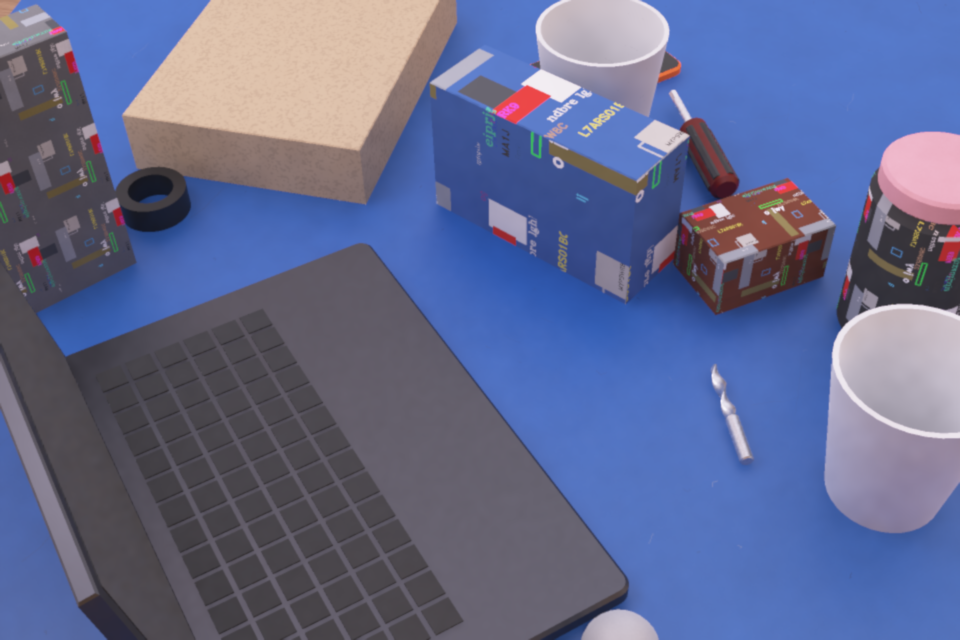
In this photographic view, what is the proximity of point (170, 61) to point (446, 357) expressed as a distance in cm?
34.7

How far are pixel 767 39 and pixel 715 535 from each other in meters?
0.50

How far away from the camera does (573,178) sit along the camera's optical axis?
2.489 ft

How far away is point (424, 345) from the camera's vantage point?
0.76m

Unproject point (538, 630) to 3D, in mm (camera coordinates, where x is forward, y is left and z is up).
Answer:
(618, -30, -158)

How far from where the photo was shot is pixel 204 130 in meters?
0.86

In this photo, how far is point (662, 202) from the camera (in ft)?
2.52

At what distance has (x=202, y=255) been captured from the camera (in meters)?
0.84

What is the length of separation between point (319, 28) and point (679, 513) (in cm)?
48.8

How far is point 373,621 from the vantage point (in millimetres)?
623

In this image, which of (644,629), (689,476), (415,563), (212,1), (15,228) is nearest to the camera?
(644,629)

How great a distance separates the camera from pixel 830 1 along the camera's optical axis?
3.447 feet

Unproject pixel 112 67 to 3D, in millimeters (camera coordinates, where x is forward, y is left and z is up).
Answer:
(1002, 303, 208)

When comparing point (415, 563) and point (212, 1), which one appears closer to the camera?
point (415, 563)

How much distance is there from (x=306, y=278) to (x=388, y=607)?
0.26 metres

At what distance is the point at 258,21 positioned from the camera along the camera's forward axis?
0.95 meters

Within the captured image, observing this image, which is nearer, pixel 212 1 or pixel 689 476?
pixel 689 476
